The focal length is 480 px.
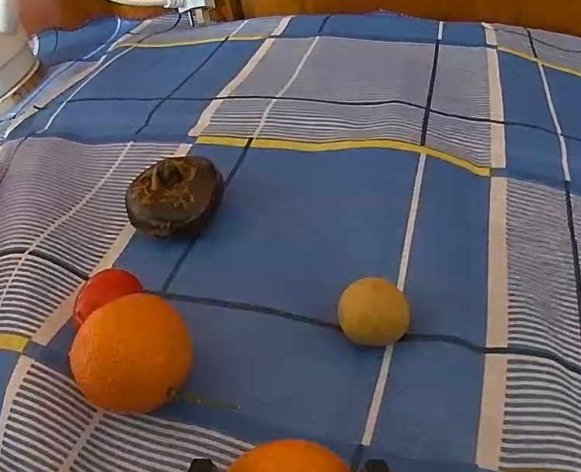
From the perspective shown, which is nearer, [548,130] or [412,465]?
[412,465]

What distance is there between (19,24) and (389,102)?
0.36 meters

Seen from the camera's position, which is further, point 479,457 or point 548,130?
point 548,130

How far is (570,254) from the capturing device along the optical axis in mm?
183

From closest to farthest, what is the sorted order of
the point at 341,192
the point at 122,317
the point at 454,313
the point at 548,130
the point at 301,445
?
the point at 301,445, the point at 122,317, the point at 454,313, the point at 341,192, the point at 548,130

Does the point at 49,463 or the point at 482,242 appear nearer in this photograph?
the point at 49,463

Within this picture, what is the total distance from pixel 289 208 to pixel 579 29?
1.185ft

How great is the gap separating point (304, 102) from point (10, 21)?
305mm

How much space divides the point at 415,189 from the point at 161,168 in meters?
0.12

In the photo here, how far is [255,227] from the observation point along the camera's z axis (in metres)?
0.21

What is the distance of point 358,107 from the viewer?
277mm

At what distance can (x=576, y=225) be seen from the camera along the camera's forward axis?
19.5cm

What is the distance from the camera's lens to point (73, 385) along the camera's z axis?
0.16 meters

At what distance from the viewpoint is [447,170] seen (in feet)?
0.74

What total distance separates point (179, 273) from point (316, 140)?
0.349ft

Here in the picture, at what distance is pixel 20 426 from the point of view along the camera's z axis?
14.3 centimetres

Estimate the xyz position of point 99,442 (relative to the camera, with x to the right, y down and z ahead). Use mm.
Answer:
(-68, 69, 144)

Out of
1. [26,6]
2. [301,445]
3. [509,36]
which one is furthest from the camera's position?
[26,6]

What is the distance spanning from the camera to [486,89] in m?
0.28

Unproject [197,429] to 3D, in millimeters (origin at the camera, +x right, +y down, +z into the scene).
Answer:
(-31, 64, 146)

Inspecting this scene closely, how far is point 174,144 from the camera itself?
0.907ft

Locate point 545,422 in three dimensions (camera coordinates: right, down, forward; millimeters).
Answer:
(84, 57, 130)

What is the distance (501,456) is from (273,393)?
3.11 inches
